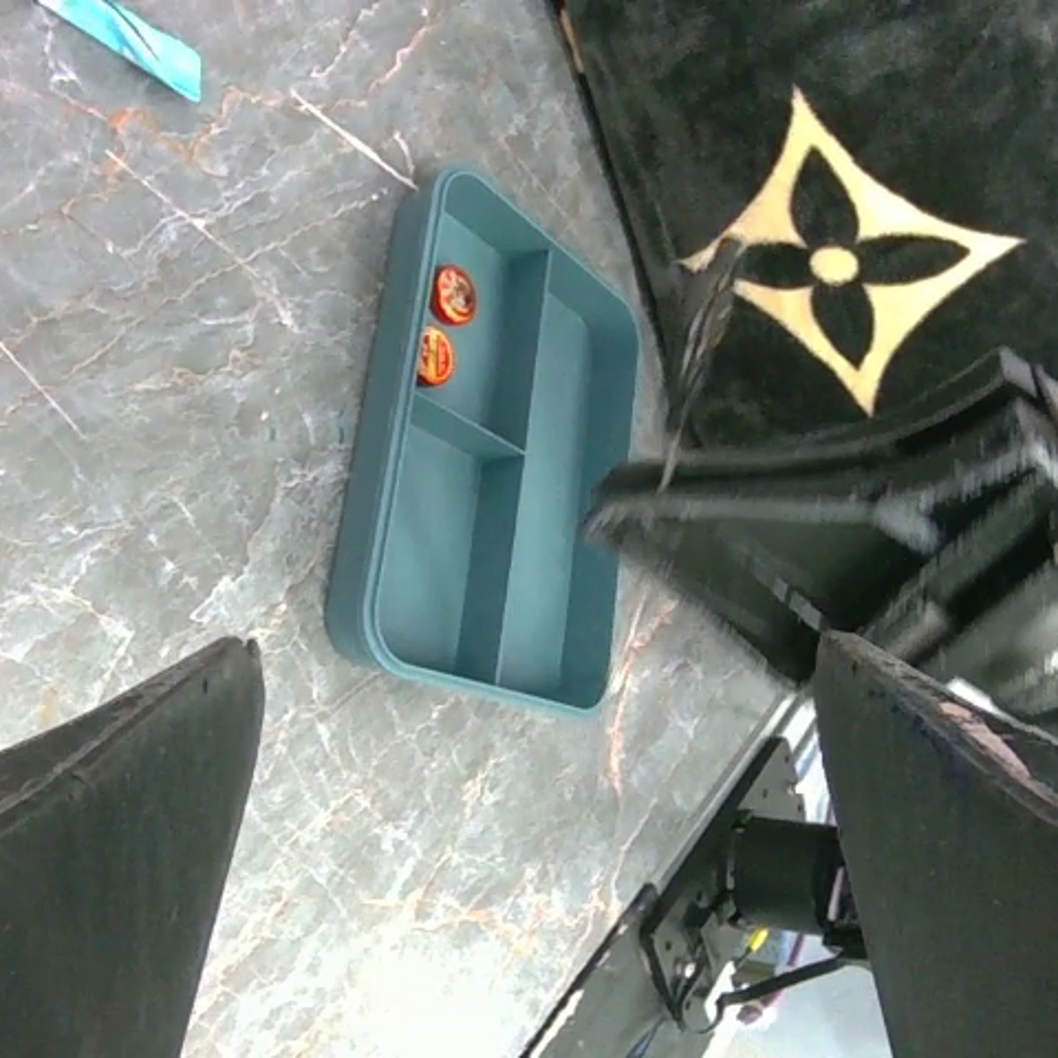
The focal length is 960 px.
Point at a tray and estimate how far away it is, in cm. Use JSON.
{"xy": [470, 605], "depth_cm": 41.4}
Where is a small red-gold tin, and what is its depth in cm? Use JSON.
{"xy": [457, 296], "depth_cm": 41.5}
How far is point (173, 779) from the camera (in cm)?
11.1
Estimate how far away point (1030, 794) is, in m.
0.083
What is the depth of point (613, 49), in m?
0.491
